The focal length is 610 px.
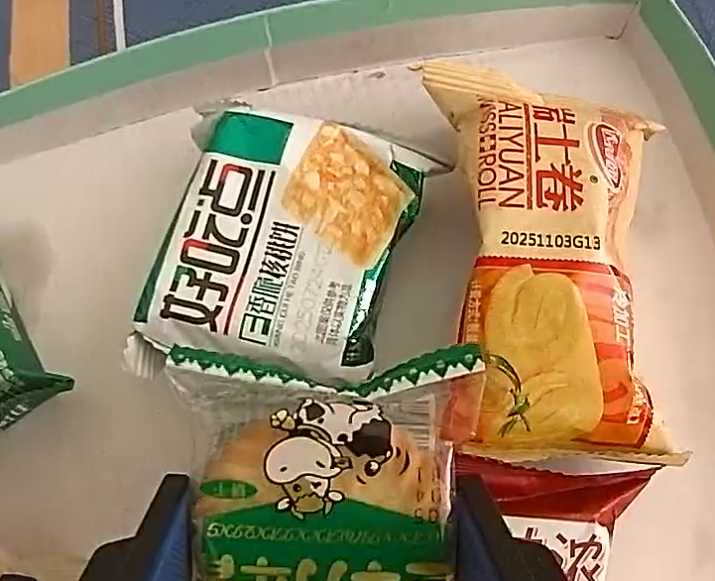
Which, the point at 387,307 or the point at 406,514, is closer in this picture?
the point at 406,514

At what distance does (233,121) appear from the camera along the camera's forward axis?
0.476ft

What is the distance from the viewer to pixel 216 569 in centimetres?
10.2

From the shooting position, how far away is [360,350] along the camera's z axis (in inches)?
5.37

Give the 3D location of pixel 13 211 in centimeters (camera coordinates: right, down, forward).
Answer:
(-11.1, -2.7, 17.4)

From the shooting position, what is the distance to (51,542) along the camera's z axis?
14.5 cm

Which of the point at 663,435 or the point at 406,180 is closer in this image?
the point at 663,435

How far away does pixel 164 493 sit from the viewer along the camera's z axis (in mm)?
105

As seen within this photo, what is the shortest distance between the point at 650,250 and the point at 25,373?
0.573 ft

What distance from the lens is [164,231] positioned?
170 millimetres

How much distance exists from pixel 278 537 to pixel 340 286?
0.057 meters

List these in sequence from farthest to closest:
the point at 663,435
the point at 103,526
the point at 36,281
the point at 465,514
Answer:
the point at 36,281, the point at 103,526, the point at 663,435, the point at 465,514

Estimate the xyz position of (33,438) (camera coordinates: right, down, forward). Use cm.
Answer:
(-9.3, 4.2, 15.4)

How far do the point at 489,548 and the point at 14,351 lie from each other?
0.406 feet

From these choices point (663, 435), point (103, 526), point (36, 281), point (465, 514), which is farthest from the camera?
point (36, 281)

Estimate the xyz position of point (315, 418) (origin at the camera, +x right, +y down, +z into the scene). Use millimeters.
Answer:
(-8, 24, 112)

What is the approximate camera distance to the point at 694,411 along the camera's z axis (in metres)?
0.151

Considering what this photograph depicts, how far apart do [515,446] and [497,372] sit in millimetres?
17

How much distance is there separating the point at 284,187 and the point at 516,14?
96 mm

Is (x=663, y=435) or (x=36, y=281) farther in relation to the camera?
(x=36, y=281)

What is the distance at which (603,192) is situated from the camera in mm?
126

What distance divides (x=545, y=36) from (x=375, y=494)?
0.505 feet

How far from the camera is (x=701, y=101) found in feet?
0.520
